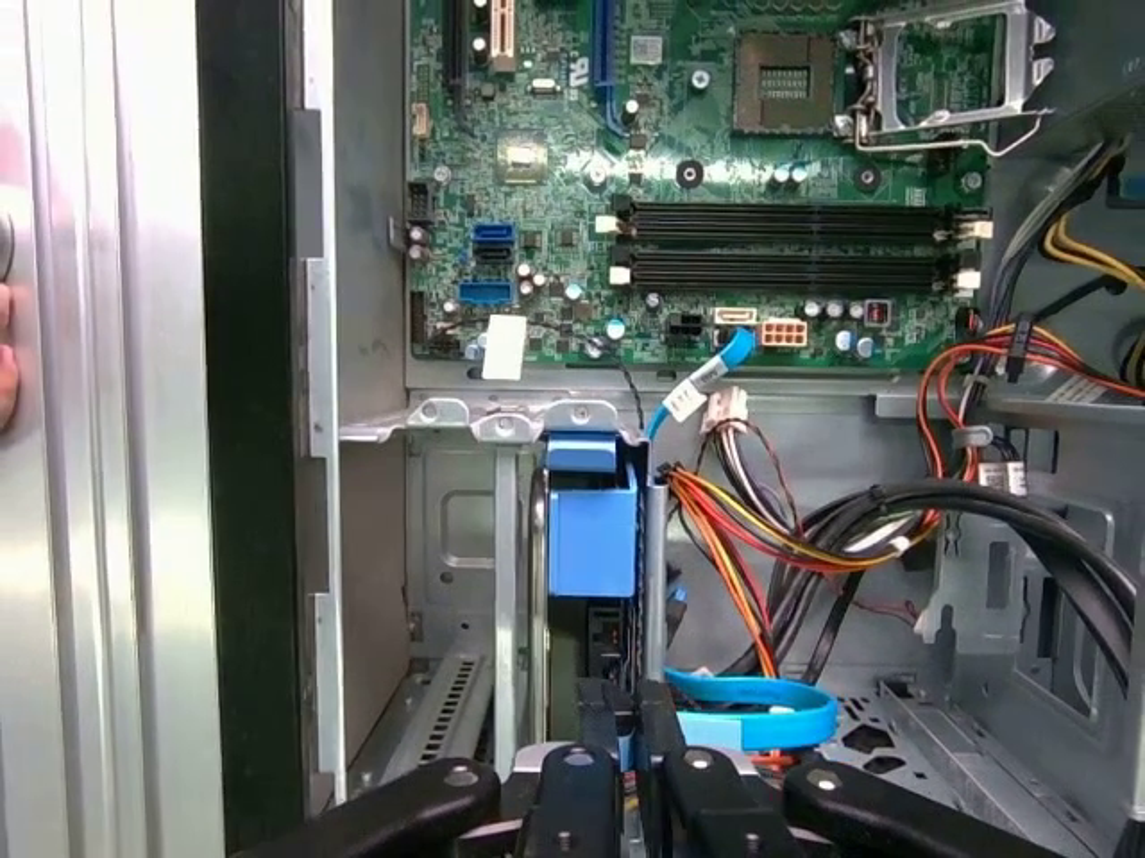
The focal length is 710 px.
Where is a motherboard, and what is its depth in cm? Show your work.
Pixel: (641, 179)
Opposite edges: (408, 185), (986, 185)
Apparent span = 986 - 408 = 578 px
True span ~ 24.4 cm
Depth = focal length * true span / apparent span = 710 * 24.4 / 578 = 30.0 cm
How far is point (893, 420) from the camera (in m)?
0.320
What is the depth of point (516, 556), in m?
0.178
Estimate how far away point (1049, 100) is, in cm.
27.0
